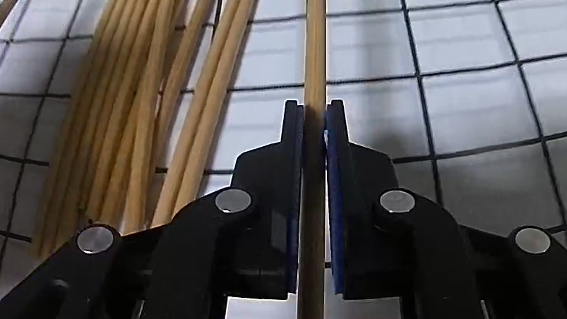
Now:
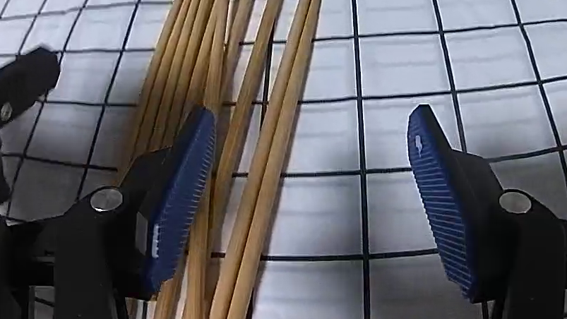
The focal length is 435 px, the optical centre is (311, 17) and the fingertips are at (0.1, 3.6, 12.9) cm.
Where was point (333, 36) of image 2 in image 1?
out of view
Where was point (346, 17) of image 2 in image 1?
out of view
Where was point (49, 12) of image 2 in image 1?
out of view
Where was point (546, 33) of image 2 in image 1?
out of view
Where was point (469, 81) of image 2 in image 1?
out of view
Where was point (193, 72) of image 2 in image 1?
[148, 2]
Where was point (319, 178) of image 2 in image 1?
[267, 92]
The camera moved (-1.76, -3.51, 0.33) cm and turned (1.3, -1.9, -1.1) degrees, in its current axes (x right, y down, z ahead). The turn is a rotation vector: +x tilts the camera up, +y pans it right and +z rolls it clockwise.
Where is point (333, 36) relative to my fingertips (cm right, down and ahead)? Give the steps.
In image 1: out of view, so can't triangulate
Estimated depth ≈ 23.9 cm
Right of the camera = (x - centre x) · depth / focal length = (333 - 311) · 23.9 / 435 = 1.2 cm
Down from the camera = (y - centre y) · depth / focal length = (36 - 17) · 23.9 / 435 = 1.0 cm
Offset = (right, down, depth) - fingertips = (1.2, 1.0, 23.9) - (0.1, 3.6, 12.9) = (1.1, -2.6, 11.0) cm
Between the fingers? no
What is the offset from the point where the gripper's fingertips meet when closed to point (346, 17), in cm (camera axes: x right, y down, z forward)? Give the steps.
In image 1: out of view, so can't triangulate
Estimated depth ≈ 24.6 cm
Right of the camera = (x - centre x) · depth / focal length = (346 - 311) · 24.6 / 435 = 2.0 cm
Down from the camera = (y - centre y) · depth / focal length = (17 - 17) · 24.6 / 435 = 0.0 cm
Offset = (right, down, depth) - fingertips = (2.0, 0.0, 24.6) - (0.1, 3.6, 12.9) = (1.9, -3.6, 11.7) cm
Between the fingers? no
